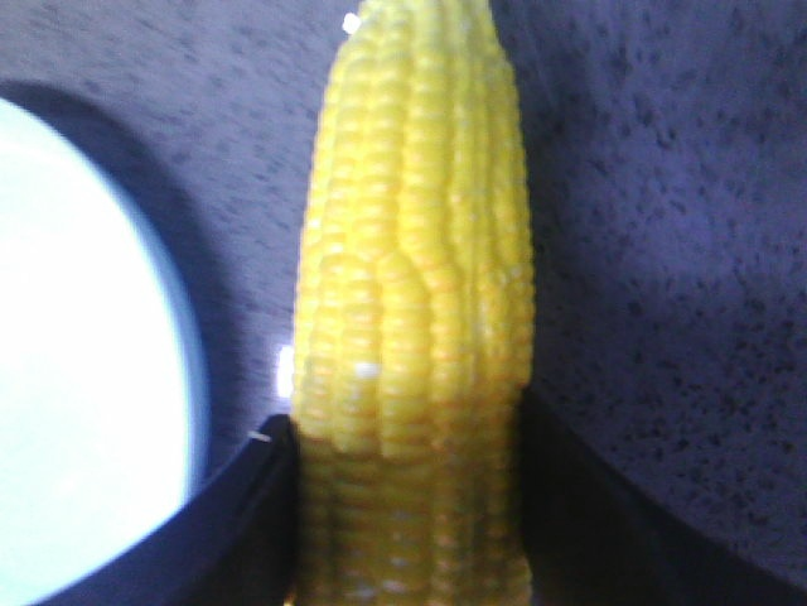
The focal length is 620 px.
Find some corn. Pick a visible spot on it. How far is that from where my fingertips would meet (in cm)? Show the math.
Where the fingertips would meet: pixel (415, 459), depth: about 11.7 cm
Corn: pixel (412, 309), depth: about 10.0 cm
Ahead = object depth - fingertip depth = 10.0 - 11.7 = -1.7 cm
Right of the fingertips: about -0.1 cm
Down from the fingertips: about -2.8 cm
Straight-line distance = sqrt(ahead^2 + right^2 + down^2) = sqrt((-1.7)^2 + (-0.1)^2 + (-2.8)^2) = 3.3 cm
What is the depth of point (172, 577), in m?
0.065
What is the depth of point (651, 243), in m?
0.145
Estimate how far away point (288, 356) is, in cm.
17.5
